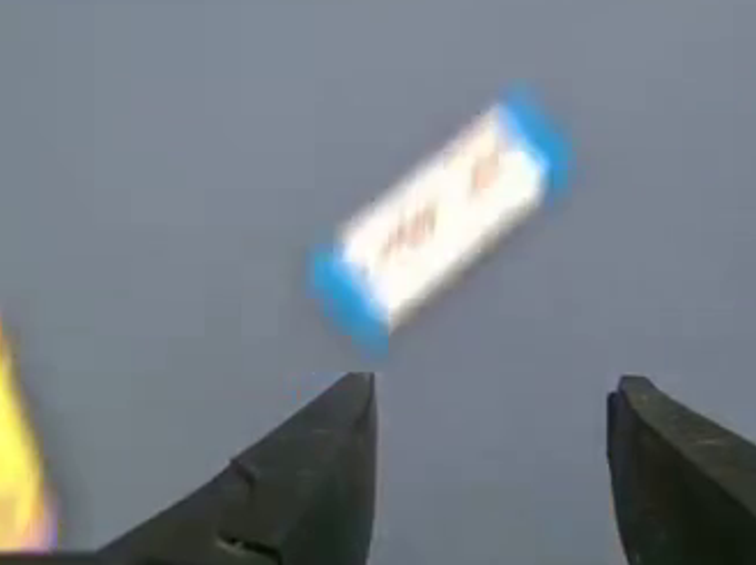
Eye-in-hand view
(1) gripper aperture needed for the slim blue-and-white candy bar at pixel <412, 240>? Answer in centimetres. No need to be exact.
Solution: ~4 cm
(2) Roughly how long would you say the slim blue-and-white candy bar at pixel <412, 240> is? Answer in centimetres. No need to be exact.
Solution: ~10 cm
